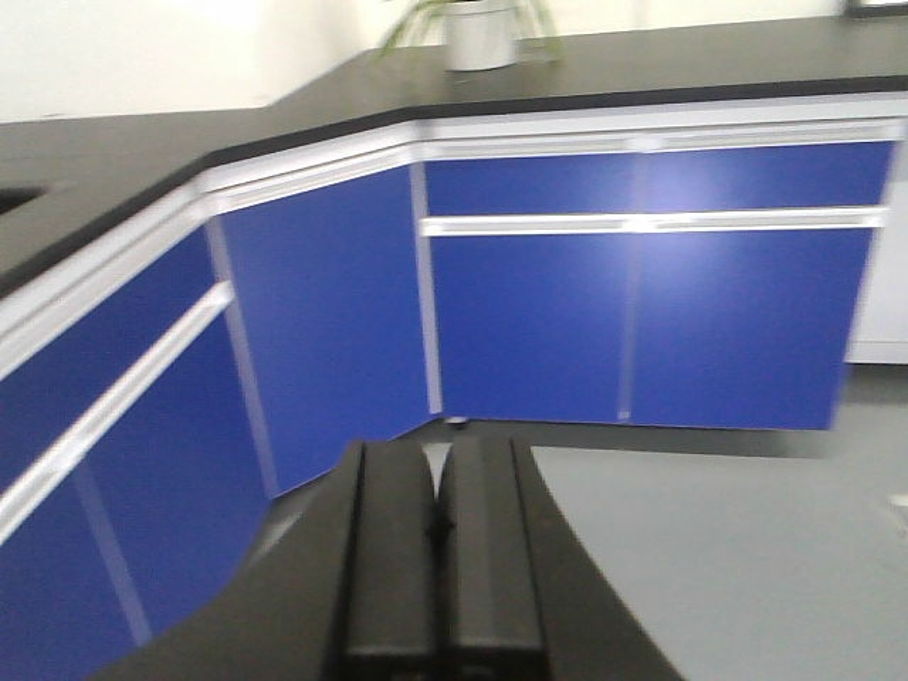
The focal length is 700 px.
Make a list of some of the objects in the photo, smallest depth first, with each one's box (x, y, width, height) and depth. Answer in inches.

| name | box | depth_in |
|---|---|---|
| blue kitchen cabinet | [0, 233, 214, 258] | 28.8 |
| blue kitchen cabinet | [0, 480, 133, 201] | 29.4 |
| blue kitchen cabinet | [84, 316, 184, 318] | 38.7 |
| blue kitchen cabinet | [644, 142, 250, 71] | 44.0 |
| blue kitchen cabinet | [426, 153, 217, 63] | 46.7 |
| blue kitchen cabinet | [223, 167, 207, 324] | 47.6 |
| blue kitchen cabinet | [631, 228, 242, 200] | 50.1 |
| white plant pot | [444, 0, 74, 71] | 52.7 |
| blue kitchen cabinet | [433, 234, 203, 189] | 52.9 |

